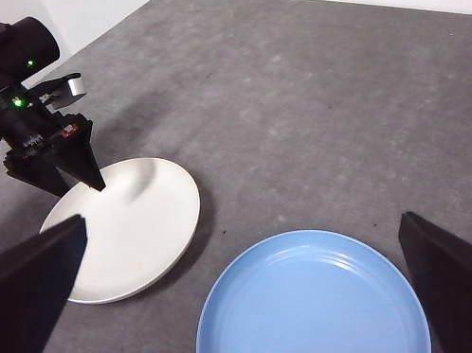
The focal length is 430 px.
Viewed in portrait after a clockwise quarter-turn, does the white plate located at [141, 220] lie toward the bottom or top?
top
If only the right half of the picture were kept, would the part of the white plate located at [141, 220] be cropped out?
yes
